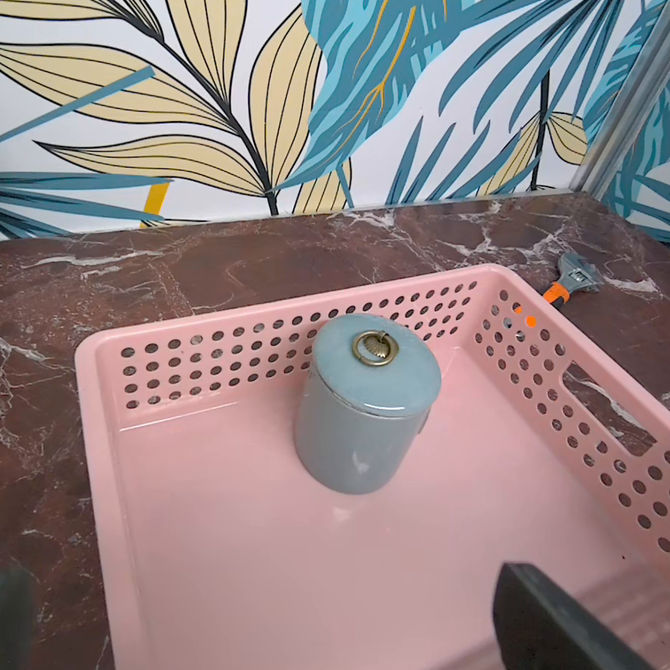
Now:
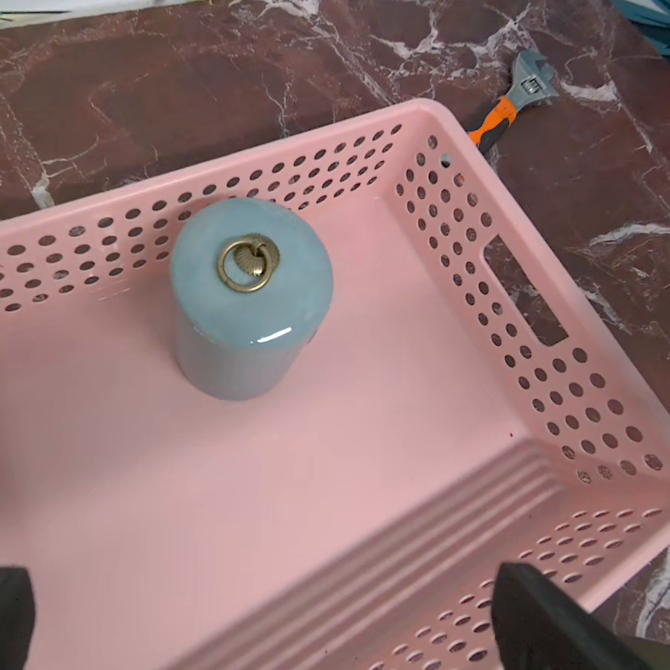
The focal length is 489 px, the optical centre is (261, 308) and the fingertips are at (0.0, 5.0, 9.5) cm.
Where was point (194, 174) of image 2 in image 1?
[323, 299]
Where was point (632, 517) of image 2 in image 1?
out of view
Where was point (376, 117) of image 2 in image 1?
[457, 274]
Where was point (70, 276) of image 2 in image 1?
[221, 374]
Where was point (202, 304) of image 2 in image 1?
[341, 373]
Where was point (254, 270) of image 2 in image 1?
[379, 354]
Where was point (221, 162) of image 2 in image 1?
[341, 293]
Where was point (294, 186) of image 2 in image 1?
[394, 322]
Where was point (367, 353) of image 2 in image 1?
[466, 466]
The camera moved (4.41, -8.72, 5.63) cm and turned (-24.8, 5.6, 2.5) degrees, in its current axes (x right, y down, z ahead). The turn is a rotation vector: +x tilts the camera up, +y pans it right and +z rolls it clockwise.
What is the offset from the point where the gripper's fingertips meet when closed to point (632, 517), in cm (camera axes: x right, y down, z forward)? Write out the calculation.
In image 1: out of view, so can't triangulate
Depth ~ 24.8 cm
Right of the camera ~ 18.9 cm
Down from the camera ~ 10.0 cm
Offset = (right, down, depth) - fingertips = (18.9, 10.0, 24.8) - (0.0, 5.0, 9.5) = (18.9, 5.0, 15.3) cm
Would the fingertips close on that exact spot? no
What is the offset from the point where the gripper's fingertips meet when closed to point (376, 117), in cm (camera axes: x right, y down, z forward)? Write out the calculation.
In image 1: (457, 274)
Lens distortion: small, but non-square pixels can throw off triangulation
Depth ~ 29.7 cm
Right of the camera ~ 7.0 cm
Down from the camera ~ -10.8 cm
Offset = (right, down, depth) - fingertips = (7.0, -10.8, 29.7) - (0.0, 5.0, 9.5) = (7.0, -15.8, 20.2) cm
Would the fingertips close on that exact spot? no
